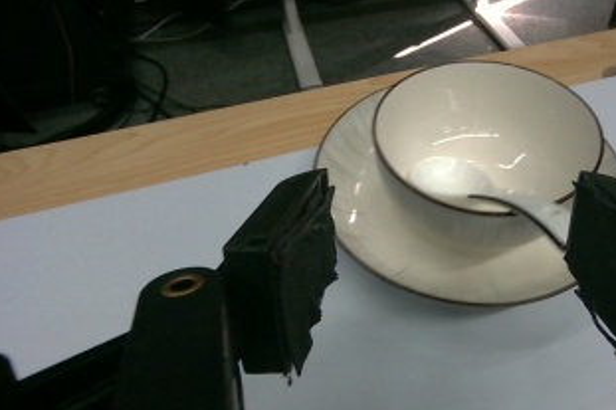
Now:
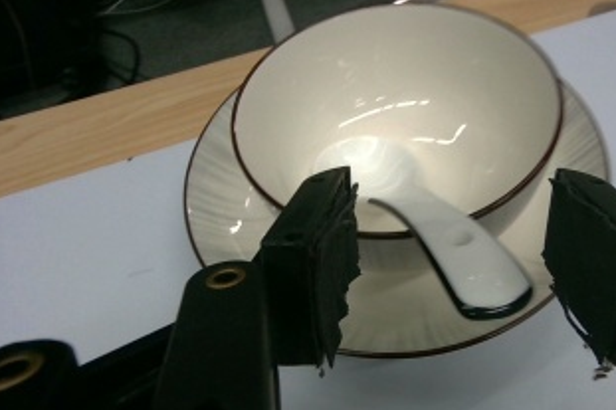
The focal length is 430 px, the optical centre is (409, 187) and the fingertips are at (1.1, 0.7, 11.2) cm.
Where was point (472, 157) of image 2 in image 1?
[527, 180]
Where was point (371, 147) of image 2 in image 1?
[451, 165]
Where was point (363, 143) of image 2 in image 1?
[445, 161]
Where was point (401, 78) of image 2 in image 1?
[480, 115]
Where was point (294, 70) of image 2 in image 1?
[405, 101]
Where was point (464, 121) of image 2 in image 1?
[523, 151]
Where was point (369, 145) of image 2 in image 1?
[449, 163]
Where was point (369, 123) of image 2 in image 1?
[449, 147]
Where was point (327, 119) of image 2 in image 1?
[423, 140]
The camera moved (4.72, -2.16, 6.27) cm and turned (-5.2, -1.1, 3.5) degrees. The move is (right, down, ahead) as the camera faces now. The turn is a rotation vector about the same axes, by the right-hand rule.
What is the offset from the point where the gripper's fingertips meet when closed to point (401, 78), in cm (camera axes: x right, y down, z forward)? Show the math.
Same point in image 1: (480, 115)
Lens distortion: small
Without the rotation = (480, 115) rotated by (5.2, 1.1, -3.5) degrees = (484, 69)
Parallax in x = 484 − 401 = 83 px
Pixels from centre = 484 − 409 = 75 px
Depth = (focal length × move right − pixels from centre × move ahead) / parallax = (430 × 4.72 − 75 × 6.27) / 83 = (2029.6 − 470.25) / 83 = 1559.35 / 83 = 18.8 cm
Right of the camera = (x − centre x) × depth / focal length = (401 − 409) × 18.8 / 430 = -0.3 cm
Down from the camera = (y − centre y) × depth / focal length = (78 − 187) × 18.8 / 430 = -4.8 cm
From the fingertips = (right, down, depth) − fingertips = (-0.3, -4.8, 18.8) − (1.1, 0.7, 11.2) = (-1.4, -5.5, 7.6) cm
Between the fingers? no
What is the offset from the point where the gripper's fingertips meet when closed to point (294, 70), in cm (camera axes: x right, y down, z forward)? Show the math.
Same point in image 1: (405, 101)
Lens distortion: small
Without the rotation = (405, 101) rotated by (5.2, 1.1, -3.5) degrees = (407, 60)
Parallax in x = 407 − 294 = 113 px
Pixels from centre = 407 − 409 = -2 px
Depth = (focal length × move right − pixels from centre × move ahead) / parallax = (430 × 4.72 − (-2) × 6.27) / 113 = (2029.6 − (-12.54)) / 113 = 2042.14 / 113 = 18.1 cm
Right of the camera = (x − centre x) × depth / focal length = (294 − 409) × 18.1 / 430 = -4.8 cm
Down from the camera = (y − centre y) × depth / focal length = (70 − 187) × 18.1 / 430 = -4.9 cm
From the fingertips = (right, down, depth) − fingertips = (-4.8, -4.9, 18.1) − (1.1, 0.7, 11.2) = (-5.9, -5.6, 6.9) cm
Between the fingers? no
